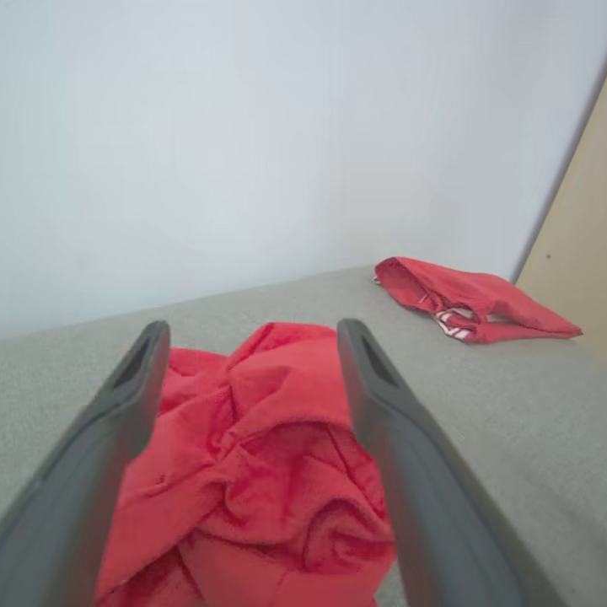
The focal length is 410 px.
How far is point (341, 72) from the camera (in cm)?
58.9
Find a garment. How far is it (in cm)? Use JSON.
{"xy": [482, 310], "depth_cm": 41.4}
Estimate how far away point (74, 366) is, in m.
0.32
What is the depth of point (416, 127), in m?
0.72
